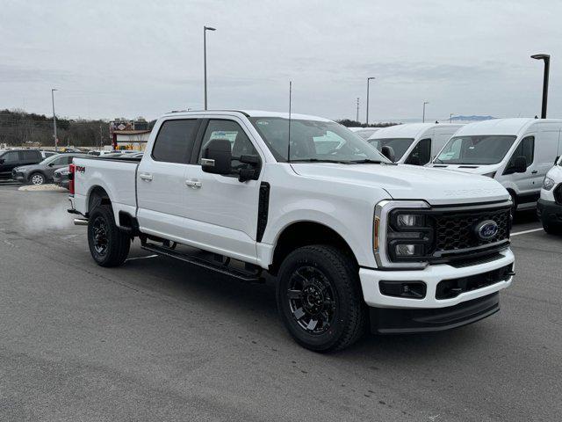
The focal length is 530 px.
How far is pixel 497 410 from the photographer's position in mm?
3400

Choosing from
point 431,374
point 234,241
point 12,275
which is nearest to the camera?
point 431,374

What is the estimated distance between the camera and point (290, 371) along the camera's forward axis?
13.0ft

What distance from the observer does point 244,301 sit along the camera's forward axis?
577 cm

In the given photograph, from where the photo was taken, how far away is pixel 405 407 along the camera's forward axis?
3432mm

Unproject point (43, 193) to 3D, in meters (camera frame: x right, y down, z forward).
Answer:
(-8.58, -0.62, 19.17)

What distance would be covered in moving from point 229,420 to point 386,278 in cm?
142

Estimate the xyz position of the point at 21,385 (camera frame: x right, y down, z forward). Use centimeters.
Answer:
(-179, 120, 365)

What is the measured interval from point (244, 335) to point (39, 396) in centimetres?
176

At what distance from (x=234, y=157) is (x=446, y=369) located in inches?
104

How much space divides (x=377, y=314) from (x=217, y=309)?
208cm

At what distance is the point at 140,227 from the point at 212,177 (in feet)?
5.47

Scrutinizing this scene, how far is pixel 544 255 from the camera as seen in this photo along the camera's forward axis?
27.3ft

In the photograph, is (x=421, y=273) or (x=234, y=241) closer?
(x=421, y=273)

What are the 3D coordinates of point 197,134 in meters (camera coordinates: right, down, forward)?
(-0.91, -0.83, 5.75)

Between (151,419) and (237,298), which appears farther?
(237,298)

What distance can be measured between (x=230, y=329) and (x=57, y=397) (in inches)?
67.2

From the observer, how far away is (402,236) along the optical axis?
3.75 meters

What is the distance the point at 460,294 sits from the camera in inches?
154

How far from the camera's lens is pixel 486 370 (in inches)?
158

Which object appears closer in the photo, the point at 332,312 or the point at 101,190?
the point at 332,312

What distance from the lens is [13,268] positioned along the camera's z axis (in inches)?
282

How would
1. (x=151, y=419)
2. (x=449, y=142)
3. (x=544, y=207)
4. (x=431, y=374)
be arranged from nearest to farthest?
(x=151, y=419) < (x=431, y=374) < (x=544, y=207) < (x=449, y=142)
